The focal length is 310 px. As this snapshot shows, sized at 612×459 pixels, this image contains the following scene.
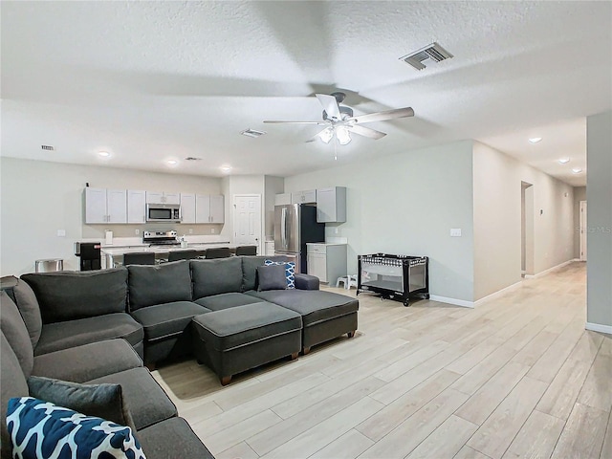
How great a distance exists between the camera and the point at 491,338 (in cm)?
350

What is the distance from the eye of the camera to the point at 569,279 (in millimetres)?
6961

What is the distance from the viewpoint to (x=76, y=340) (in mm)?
2311

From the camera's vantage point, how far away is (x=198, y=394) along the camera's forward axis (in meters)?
2.44

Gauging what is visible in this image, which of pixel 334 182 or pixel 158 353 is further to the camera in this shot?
pixel 334 182

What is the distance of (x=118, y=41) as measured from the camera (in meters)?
2.18

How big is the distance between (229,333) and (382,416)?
4.27ft

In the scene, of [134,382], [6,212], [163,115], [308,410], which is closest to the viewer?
[134,382]

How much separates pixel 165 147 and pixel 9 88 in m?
2.28

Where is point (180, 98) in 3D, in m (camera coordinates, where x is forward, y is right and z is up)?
(3.14, -1.27, 1.33)

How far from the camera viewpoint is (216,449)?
1827 mm

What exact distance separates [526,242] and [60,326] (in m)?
8.59

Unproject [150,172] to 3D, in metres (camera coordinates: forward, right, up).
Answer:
(7.26, -3.63, 1.33)

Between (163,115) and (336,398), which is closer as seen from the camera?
(336,398)

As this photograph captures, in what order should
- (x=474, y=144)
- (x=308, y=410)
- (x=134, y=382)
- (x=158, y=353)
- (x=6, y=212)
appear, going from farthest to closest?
(x=6, y=212)
(x=474, y=144)
(x=158, y=353)
(x=308, y=410)
(x=134, y=382)

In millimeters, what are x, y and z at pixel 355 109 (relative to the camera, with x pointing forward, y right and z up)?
(3482, 552, 1346)

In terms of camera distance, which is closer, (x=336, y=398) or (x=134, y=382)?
(x=134, y=382)

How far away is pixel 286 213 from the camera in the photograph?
7086 mm

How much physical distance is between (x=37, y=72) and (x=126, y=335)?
2302mm

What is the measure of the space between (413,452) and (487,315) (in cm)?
323

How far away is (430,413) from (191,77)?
3.26 m

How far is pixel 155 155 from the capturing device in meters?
5.64

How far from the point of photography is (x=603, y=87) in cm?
296
